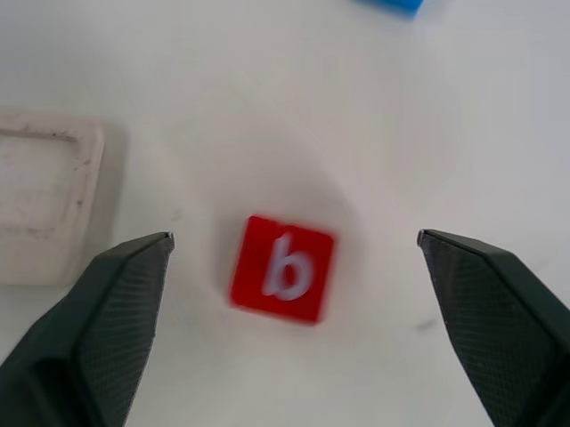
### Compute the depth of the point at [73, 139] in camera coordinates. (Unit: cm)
12.8 cm

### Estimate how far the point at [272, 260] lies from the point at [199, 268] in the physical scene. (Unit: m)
0.028 m

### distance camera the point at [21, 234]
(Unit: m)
0.119 m

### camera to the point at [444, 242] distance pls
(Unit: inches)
3.6 in

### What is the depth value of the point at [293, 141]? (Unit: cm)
14.4 cm

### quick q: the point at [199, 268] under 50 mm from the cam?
no

